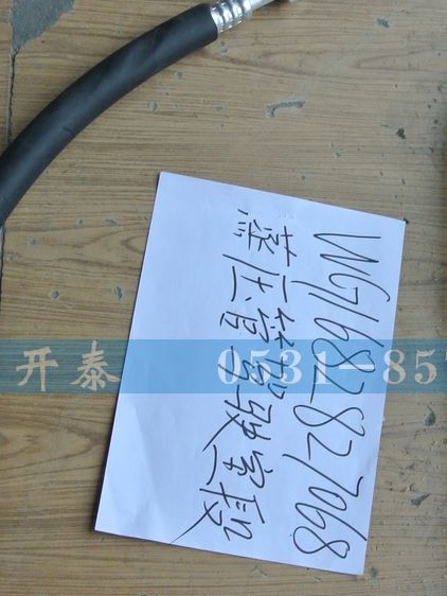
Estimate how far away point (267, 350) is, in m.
0.816
